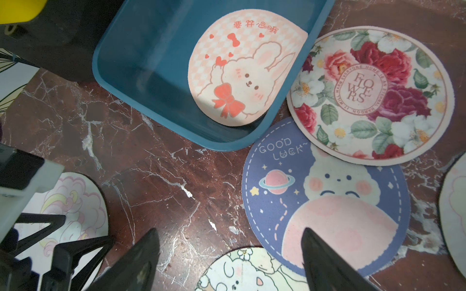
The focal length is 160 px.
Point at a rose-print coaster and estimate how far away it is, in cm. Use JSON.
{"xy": [371, 98], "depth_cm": 20.2}
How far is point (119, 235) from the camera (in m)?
0.231
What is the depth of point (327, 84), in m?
0.216
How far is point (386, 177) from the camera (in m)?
0.183
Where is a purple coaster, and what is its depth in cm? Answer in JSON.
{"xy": [304, 189], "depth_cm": 19.6}
